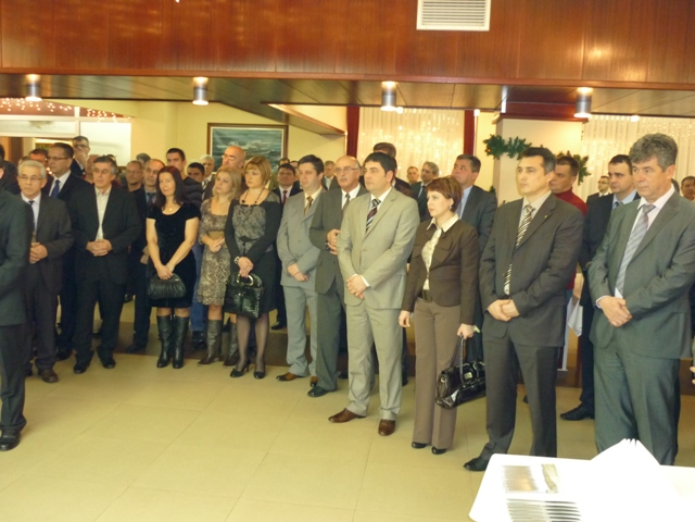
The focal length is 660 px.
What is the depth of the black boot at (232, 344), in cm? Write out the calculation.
Edge pixels: (235, 322), (228, 366)
Actual span across the view ≈ 38.6 cm
Span in pixels = √((235 - 228)² + (366 - 322)²) = 45 px
Distance = focal length × actual span / span in pixels = 660 × 38.6 / 45 = 566.1 cm
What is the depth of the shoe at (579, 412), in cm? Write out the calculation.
Edge pixels: (560, 415), (594, 410)
Actual span across the view ≈ 25.1 cm
Span in pixels = √((594 - 560)² + (415 - 410)²) = 34 px
Distance = focal length × actual span / span in pixels = 660 × 25.1 / 34 = 487.2 cm
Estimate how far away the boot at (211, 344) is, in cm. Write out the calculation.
Edge pixels: (217, 320), (208, 364)
Actual span across the view ≈ 39.4 cm
Span in pixels = √((217 - 208)² + (364 - 320)²) = 45 px
Distance = focal length × actual span / span in pixels = 660 × 39.4 / 45 = 577.9 cm
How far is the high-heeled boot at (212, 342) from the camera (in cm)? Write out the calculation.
Edge pixels: (217, 320), (207, 364)
Actual span across the view ≈ 39.5 cm
Span in pixels = √((217 - 207)² + (364 - 320)²) = 45 px
Distance = focal length × actual span / span in pixels = 660 × 39.5 / 45 = 579.3 cm
